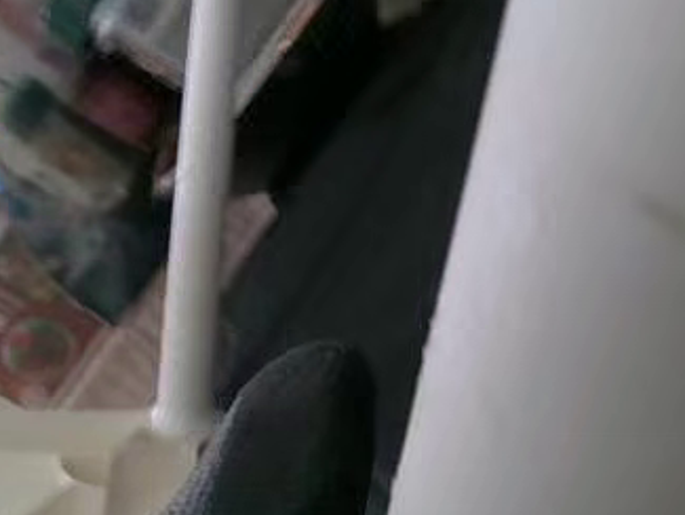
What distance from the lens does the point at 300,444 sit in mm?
75

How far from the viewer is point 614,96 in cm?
5.3

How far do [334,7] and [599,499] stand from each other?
795 mm

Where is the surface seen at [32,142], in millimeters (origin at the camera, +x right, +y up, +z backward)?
(-380, 141, -1104)

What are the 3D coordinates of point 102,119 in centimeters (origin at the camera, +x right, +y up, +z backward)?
(-30.8, 17.8, -115.0)

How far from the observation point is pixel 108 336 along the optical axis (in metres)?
1.132

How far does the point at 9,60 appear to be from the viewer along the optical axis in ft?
3.628

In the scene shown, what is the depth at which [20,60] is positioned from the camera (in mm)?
1110

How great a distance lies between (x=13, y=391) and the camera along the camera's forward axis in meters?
1.140

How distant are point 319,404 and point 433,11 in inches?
29.69

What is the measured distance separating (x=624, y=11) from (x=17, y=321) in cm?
115.3

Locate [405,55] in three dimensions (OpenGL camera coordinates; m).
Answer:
(0.059, 0.182, -0.780)

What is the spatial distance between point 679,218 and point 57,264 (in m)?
1.117

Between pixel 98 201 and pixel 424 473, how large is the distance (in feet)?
3.622

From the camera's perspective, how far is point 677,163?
2.03 inches

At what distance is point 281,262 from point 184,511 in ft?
2.144

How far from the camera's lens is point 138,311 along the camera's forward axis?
1.124 m

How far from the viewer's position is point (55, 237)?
1101 mm
